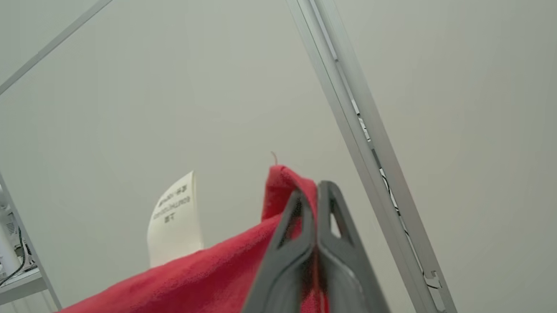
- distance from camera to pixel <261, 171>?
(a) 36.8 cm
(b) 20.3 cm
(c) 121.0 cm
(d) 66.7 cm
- (d)
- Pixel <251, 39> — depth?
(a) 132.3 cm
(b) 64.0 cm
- (b)
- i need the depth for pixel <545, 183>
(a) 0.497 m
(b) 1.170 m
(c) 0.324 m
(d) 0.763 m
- (a)
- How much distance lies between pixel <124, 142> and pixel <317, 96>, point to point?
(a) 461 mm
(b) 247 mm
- (a)
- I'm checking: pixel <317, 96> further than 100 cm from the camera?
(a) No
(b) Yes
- (a)
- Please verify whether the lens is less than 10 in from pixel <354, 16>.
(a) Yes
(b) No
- (b)
